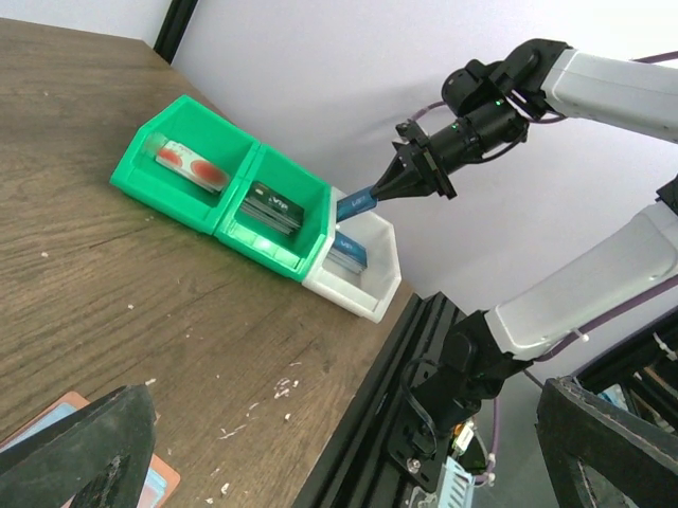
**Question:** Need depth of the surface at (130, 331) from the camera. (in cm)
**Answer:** Close to 36.4 cm.

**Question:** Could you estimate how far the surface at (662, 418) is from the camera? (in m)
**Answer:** About 1.071 m from the camera.

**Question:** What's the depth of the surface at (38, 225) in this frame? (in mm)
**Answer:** It's 382 mm away.

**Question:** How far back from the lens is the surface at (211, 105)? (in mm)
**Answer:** Depth: 771 mm.

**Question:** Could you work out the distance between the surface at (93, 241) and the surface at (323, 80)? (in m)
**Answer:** 0.504 m

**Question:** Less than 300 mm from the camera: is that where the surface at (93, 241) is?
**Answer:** Nope

